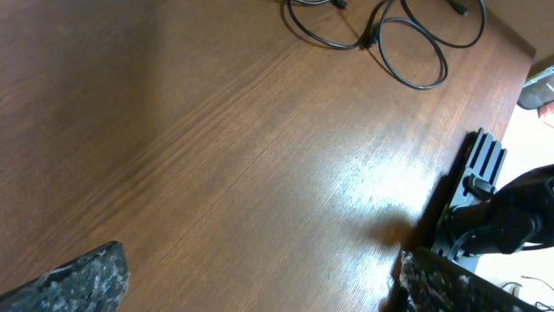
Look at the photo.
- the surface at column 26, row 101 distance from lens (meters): 0.33
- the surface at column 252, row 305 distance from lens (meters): 0.33
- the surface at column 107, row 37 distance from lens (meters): 0.38
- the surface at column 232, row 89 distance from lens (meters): 0.41
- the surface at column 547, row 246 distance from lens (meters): 0.30
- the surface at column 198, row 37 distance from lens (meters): 0.42
